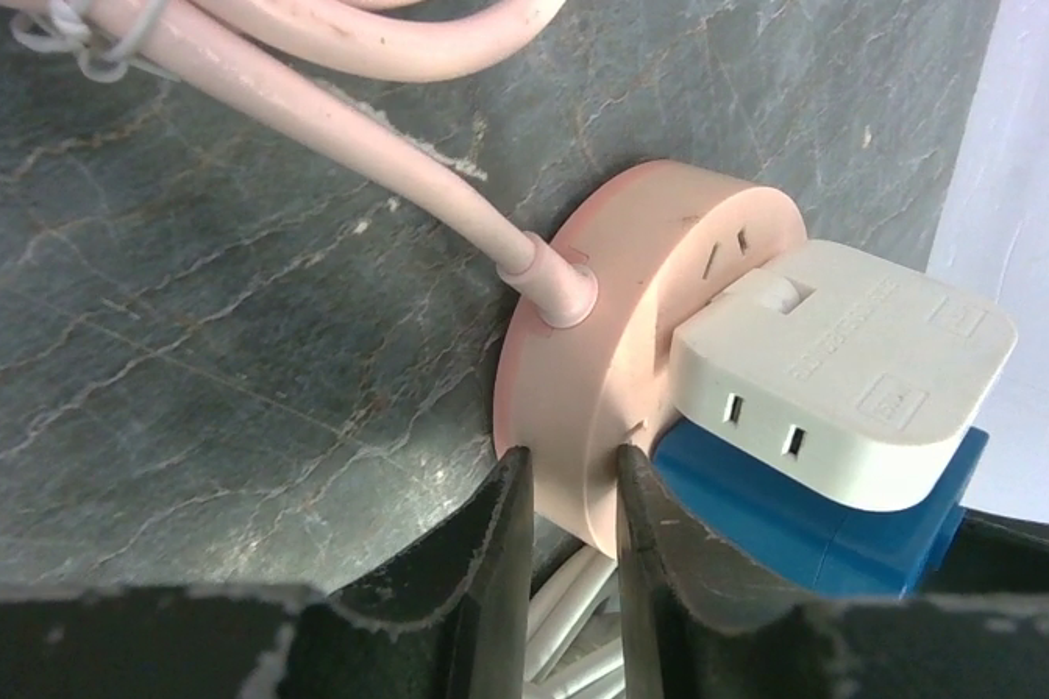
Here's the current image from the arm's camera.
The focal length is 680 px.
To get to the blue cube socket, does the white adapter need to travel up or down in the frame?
down
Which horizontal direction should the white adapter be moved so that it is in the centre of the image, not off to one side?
left
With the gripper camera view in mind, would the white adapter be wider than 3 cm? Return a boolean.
True
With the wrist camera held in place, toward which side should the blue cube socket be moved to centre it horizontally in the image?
left
